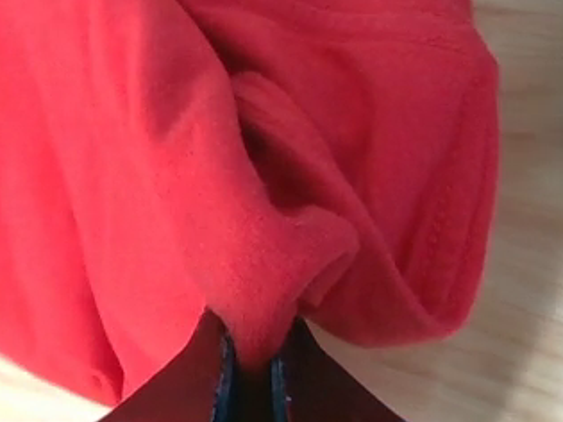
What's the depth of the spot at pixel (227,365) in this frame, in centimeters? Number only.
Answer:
10.0
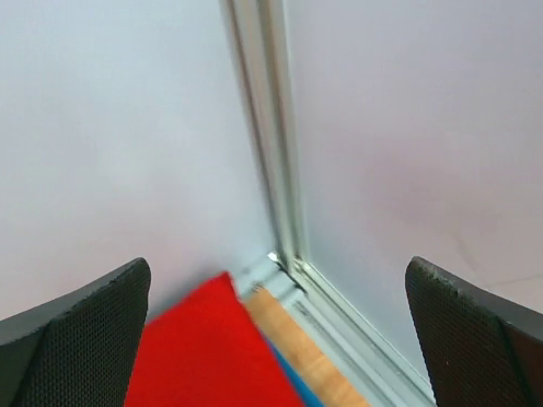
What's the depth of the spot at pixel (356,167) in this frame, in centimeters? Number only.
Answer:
29.9
